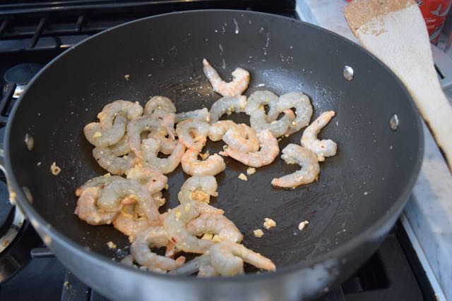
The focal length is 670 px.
> How far away from the viewer does the pan rim sit?
[1] 0.221 m [2] 0.380 m
2
> does the burner cap near <21, 73> sit closer to the lens than the raw shrimp near <225, 261> does
[1] Yes [2] No
2
> How far from the curled prawn near <259, 155> is the burner cap near <21, 73>?
[1] 0.366 m [2] 0.141 m [3] 0.227 m
3
> The spot at <200, 190> closer than 0.3 m to the lens?
[1] Yes [2] No
2
> Quick one: depth of the curled prawn near <259, 155>?
[1] 0.557 m [2] 0.317 m
1
